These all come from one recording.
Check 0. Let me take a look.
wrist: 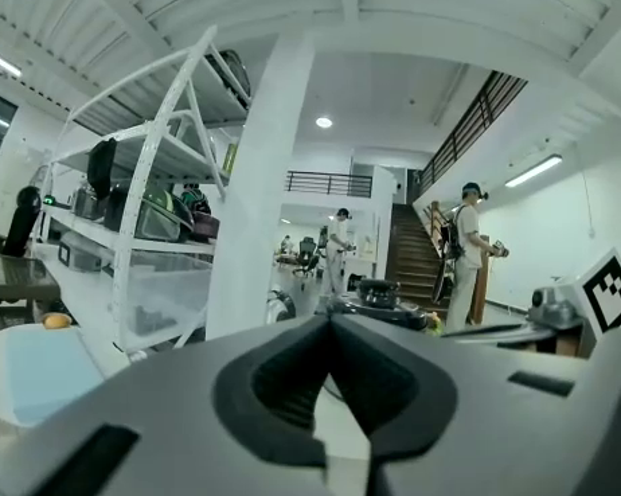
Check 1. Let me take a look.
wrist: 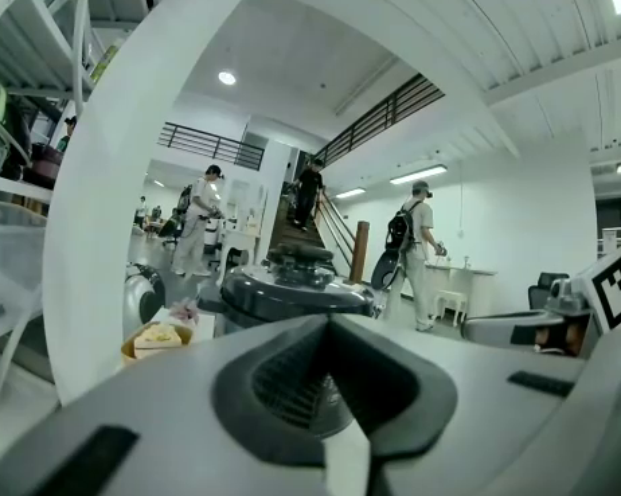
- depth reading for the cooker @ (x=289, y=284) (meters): 0.3
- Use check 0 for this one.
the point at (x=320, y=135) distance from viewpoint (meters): 6.9
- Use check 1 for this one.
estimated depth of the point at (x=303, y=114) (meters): 6.3
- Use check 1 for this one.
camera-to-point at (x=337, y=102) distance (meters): 5.7
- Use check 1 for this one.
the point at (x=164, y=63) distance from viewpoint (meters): 0.5
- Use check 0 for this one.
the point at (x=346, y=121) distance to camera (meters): 6.2
